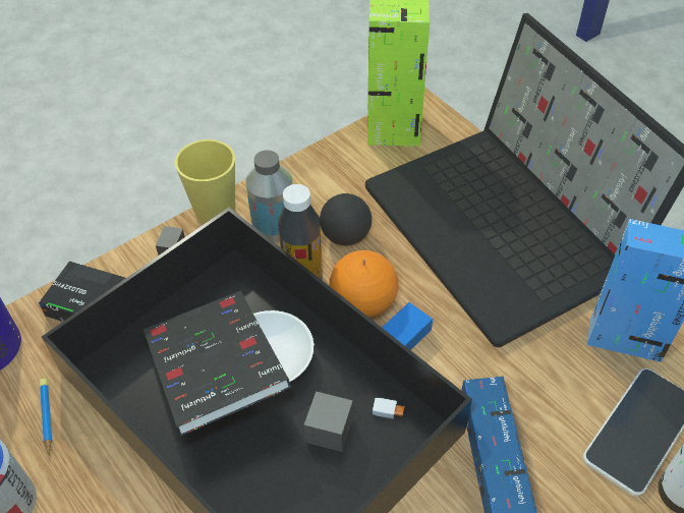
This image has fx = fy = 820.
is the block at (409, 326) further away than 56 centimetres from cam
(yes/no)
Yes.

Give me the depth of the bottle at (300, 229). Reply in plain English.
Its depth is about 92.4 centimetres.

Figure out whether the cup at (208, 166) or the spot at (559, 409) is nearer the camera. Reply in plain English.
It looks like the spot at (559, 409) is nearer.

